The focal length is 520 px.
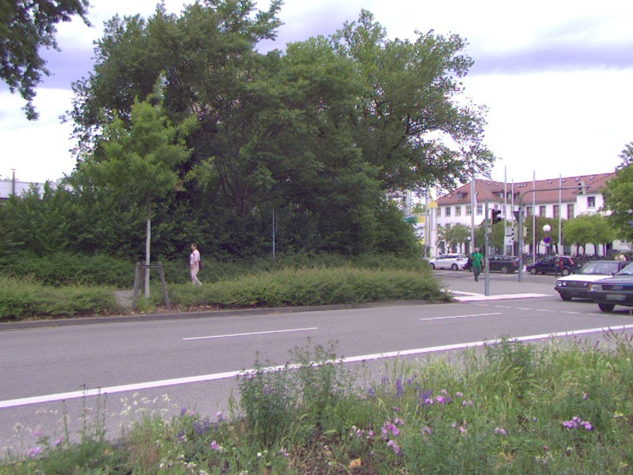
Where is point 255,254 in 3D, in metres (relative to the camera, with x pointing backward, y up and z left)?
(-22.04, -0.71, 2.61)

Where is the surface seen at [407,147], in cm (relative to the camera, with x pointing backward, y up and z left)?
(-3403, 548, -563)

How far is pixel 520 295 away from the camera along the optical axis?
18714mm

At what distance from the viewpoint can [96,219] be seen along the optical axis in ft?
59.5

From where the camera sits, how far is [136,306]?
12.1m

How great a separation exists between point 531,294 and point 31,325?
16.2 m

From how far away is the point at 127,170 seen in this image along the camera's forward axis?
1222 cm

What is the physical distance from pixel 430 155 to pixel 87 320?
86.5 ft

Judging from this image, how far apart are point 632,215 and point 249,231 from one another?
114 ft

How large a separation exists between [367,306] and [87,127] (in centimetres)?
1401

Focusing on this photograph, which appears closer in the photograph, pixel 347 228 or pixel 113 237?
pixel 113 237

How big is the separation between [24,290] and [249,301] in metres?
5.59

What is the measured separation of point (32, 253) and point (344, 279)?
10.4 m

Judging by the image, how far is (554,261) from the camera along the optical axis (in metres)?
39.2

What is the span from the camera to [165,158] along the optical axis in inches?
484

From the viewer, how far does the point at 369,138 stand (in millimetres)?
29330

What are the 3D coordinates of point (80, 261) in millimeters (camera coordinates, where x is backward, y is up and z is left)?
(-17234, -788, 8123)

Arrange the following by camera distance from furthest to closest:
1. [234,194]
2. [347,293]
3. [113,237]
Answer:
[234,194] → [113,237] → [347,293]

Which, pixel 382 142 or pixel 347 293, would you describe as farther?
pixel 382 142

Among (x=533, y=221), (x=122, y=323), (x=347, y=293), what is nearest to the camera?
(x=122, y=323)

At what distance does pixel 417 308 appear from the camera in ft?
46.0

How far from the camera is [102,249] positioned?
59.1 ft

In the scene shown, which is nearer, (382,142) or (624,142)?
(382,142)
